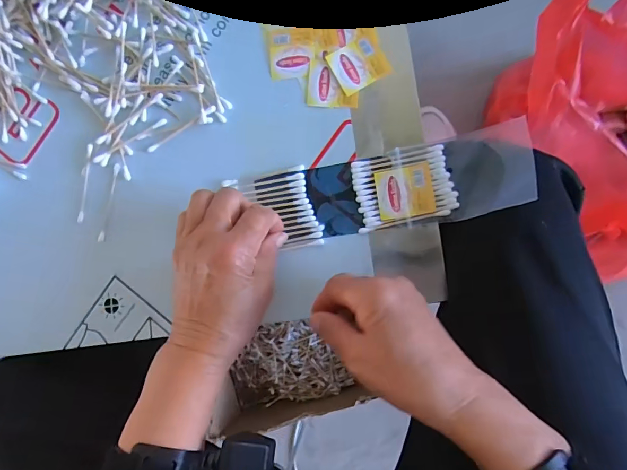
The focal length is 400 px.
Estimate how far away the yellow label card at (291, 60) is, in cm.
34.6
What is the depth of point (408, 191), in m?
0.320
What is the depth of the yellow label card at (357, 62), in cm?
33.9
